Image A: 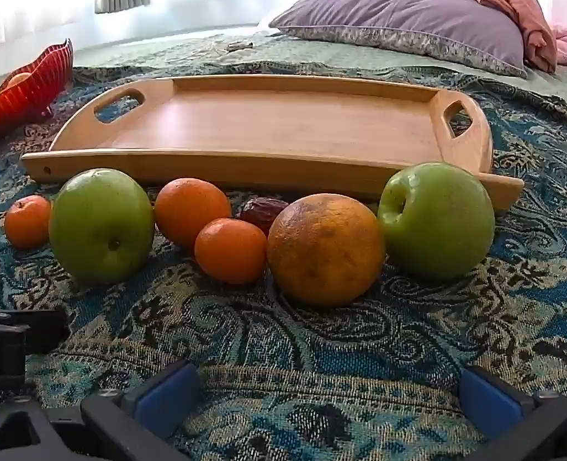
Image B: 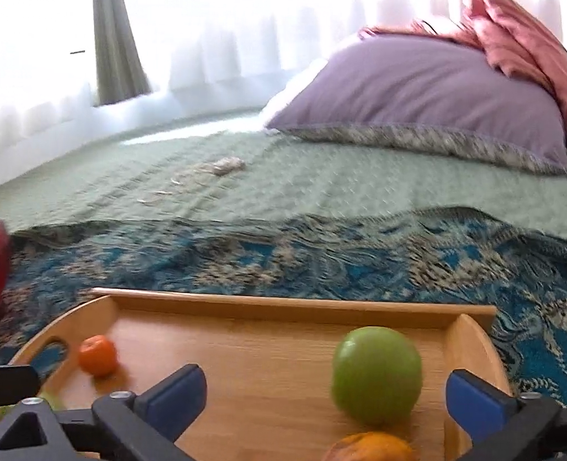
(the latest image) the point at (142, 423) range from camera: 7.6 cm
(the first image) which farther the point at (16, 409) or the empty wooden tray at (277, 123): the empty wooden tray at (277, 123)
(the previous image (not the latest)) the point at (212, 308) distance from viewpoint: 17.4 cm
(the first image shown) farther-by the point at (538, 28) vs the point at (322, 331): 64.1 cm
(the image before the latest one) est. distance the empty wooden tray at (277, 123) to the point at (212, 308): 22.6 cm
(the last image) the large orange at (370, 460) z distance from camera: 15.5 cm
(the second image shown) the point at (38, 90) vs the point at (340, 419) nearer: the point at (340, 419)
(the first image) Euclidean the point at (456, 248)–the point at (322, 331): 6.9 cm
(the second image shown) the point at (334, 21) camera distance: 137.8 cm
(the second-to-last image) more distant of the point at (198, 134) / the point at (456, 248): the point at (198, 134)
